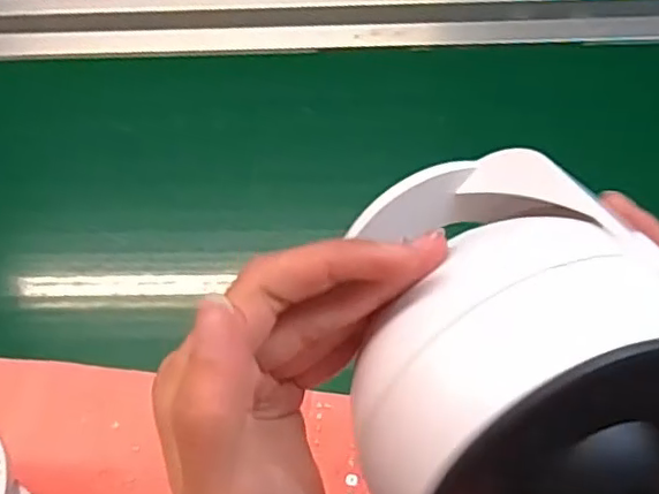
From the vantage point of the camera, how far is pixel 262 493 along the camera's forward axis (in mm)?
167

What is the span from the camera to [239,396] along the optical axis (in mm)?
162

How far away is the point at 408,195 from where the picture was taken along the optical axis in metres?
0.24

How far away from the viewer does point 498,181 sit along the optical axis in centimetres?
23.7

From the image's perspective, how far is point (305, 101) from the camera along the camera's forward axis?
0.68 m

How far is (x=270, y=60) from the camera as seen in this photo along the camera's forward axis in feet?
2.20

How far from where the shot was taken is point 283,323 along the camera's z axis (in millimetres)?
194

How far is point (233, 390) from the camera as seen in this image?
0.16 m

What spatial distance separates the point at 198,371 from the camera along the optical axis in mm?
161
